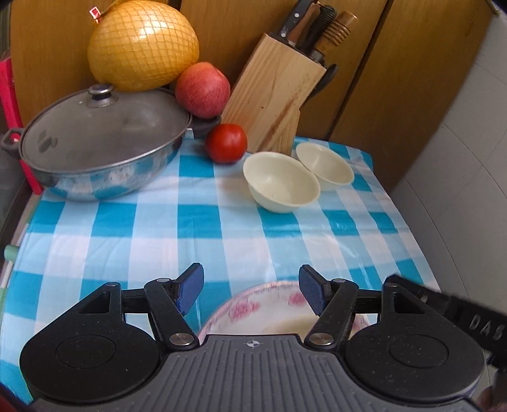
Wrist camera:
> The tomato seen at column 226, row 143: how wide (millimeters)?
~68 millimeters
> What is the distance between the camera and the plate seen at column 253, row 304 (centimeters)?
~19.5 centimeters
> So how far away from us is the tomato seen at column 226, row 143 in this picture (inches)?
~13.7 inches
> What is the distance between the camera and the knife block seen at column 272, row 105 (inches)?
~14.0 inches
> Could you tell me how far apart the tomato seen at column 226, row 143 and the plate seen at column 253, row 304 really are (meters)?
~0.244 meters
